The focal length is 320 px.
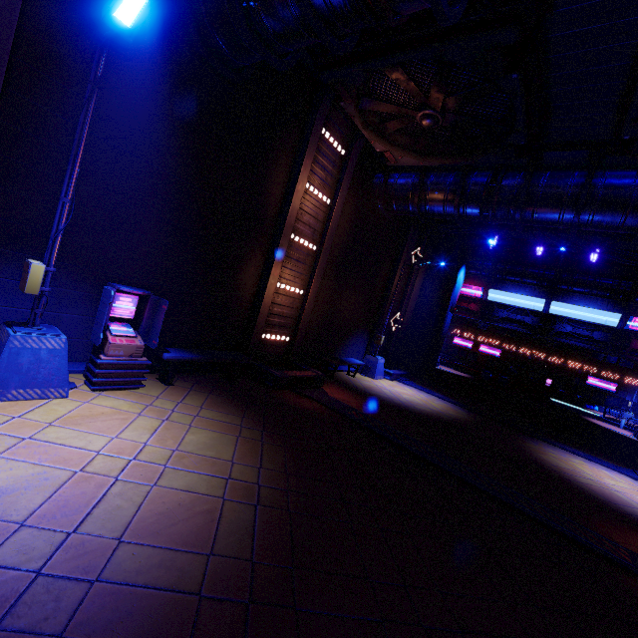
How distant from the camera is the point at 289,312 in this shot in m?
11.3

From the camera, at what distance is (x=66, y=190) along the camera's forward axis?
5.11 m

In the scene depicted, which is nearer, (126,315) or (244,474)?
(244,474)

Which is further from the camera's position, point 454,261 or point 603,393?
point 603,393

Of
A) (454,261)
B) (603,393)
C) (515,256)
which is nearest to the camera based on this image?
(454,261)

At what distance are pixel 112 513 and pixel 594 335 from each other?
113 ft

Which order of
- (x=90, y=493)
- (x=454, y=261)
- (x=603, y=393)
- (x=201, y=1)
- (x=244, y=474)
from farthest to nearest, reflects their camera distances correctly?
1. (x=603, y=393)
2. (x=454, y=261)
3. (x=201, y=1)
4. (x=244, y=474)
5. (x=90, y=493)

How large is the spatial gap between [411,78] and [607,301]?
27337 mm

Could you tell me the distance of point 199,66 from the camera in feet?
23.3

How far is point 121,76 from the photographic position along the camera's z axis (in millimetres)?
6078

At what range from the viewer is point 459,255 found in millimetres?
25266

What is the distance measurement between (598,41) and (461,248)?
64.7 ft

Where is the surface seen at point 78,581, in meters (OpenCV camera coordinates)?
(-2.01, 2.19, 2.66)

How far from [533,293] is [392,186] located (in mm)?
22259

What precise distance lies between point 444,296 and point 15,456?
1060 inches

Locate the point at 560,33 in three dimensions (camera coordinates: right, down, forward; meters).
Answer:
(4.82, -5.70, 6.36)

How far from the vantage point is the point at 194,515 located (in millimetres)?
3725

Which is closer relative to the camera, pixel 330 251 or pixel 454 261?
pixel 330 251

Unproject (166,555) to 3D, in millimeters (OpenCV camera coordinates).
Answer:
(-1489, 2319, 3125)

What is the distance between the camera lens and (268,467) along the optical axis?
5188mm

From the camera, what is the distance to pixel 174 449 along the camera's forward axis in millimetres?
4906

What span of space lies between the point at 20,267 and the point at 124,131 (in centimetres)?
324

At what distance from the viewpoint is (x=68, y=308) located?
6410mm
